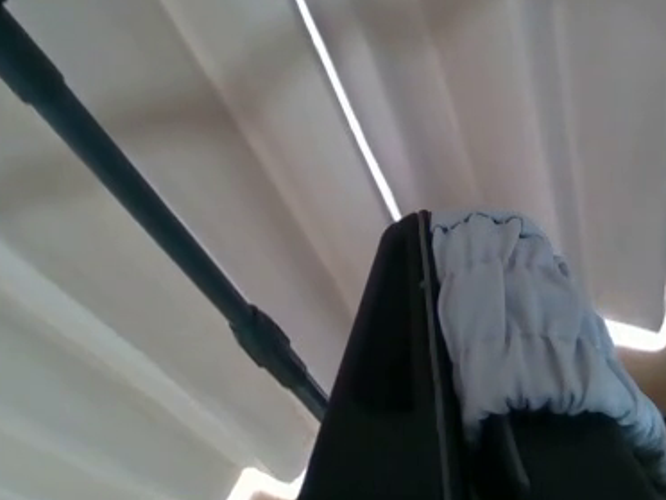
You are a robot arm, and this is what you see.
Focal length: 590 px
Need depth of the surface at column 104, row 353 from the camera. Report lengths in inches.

Roughly 34.9 in from the viewpoint.

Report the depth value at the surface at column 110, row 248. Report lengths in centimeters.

73.4 cm, roughly.

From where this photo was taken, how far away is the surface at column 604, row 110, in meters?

About 0.728 m.

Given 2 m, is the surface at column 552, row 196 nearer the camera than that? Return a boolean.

true

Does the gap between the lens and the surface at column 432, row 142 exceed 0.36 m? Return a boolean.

true

